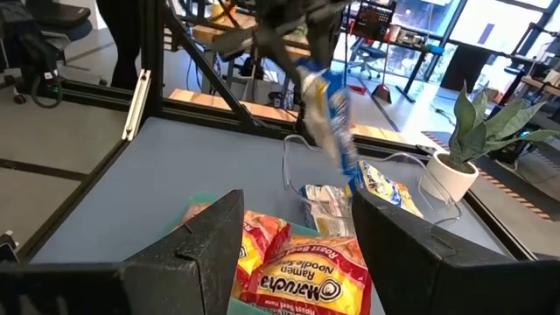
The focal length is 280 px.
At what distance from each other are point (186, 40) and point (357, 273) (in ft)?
1.709

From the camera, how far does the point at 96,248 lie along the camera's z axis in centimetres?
34.8

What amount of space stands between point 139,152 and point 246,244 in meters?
0.335

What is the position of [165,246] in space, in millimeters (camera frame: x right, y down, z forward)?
(-25, 20, 65)

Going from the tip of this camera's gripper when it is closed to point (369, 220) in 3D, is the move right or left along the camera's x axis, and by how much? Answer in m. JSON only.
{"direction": "right", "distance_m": 0.019}

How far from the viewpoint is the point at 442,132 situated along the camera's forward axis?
341.8 centimetres

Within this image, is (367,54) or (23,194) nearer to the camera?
(23,194)

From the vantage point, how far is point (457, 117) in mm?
571

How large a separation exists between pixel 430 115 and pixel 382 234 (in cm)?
437.7

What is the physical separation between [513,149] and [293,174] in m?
3.621

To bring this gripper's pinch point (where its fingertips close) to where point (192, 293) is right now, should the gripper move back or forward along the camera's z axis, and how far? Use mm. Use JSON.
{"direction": "back", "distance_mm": 51}

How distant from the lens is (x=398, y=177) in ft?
2.153

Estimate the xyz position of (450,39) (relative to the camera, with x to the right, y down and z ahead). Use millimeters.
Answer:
(2654, -1811, 4350)

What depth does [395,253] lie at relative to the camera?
7.7cm

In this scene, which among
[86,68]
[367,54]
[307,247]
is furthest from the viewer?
[367,54]

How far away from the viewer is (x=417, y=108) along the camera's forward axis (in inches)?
159.31

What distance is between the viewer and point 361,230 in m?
0.098

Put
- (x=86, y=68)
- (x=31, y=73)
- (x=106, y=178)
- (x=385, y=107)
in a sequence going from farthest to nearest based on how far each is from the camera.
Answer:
(x=385, y=107) → (x=86, y=68) → (x=31, y=73) → (x=106, y=178)

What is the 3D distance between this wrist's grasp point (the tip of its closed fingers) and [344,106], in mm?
213

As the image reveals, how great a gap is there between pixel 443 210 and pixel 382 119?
297.0 cm

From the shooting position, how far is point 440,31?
4309 millimetres

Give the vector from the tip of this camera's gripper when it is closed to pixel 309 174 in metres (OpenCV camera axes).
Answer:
(0.054, 0.016, 0.477)

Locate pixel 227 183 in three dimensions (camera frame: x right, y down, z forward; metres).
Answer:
(-0.087, 0.045, 0.505)

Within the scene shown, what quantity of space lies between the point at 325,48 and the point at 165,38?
0.378 meters

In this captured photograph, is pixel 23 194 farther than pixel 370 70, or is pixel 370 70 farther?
pixel 370 70

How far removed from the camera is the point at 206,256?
0.064 meters

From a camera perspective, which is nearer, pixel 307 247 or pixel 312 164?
pixel 307 247
